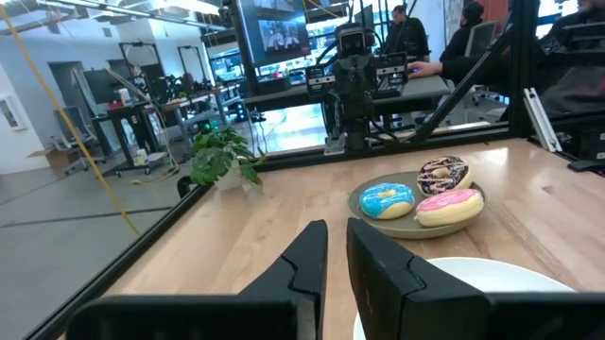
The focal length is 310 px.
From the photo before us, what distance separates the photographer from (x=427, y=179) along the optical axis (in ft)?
1.58

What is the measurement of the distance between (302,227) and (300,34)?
1.15 meters

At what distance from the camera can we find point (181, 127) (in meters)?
3.55

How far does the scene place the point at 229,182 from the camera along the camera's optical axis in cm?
66.6

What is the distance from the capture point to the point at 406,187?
0.47 metres

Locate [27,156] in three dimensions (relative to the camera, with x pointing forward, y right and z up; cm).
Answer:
(389.3, -356.4, 21.7)

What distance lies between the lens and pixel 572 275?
11.60 inches

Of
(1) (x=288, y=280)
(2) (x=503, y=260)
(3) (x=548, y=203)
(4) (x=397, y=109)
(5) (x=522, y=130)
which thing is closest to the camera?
(1) (x=288, y=280)

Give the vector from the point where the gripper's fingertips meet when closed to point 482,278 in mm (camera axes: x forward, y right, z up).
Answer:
(192, 166, -85)

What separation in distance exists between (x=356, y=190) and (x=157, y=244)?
0.35 m

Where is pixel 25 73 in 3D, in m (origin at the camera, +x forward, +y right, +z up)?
(3.740, -3.455, 1.235)

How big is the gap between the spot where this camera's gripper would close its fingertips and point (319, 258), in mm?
37

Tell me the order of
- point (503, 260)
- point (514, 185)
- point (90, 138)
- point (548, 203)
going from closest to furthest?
point (503, 260) → point (548, 203) → point (514, 185) → point (90, 138)

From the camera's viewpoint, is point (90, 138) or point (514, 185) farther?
point (90, 138)

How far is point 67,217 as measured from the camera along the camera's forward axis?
2.64 metres

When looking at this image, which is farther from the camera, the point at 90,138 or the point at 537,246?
the point at 90,138

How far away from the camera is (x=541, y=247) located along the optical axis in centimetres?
33.8

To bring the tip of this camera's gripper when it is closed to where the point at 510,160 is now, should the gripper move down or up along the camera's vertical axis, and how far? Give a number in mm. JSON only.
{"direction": "up", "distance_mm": 43}

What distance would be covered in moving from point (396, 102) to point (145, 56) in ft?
12.02

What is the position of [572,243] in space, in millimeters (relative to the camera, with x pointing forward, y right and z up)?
(335, 296, -78)

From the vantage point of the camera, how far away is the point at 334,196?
55.7 cm

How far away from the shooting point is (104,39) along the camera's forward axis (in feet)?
12.93

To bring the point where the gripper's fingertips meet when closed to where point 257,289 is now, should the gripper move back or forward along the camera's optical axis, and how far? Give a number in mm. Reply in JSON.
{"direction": "back", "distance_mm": 51}

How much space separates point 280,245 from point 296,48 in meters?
1.12

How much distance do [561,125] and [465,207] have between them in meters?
0.47

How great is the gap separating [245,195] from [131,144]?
138.98 inches

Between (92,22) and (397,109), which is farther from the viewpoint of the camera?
(92,22)
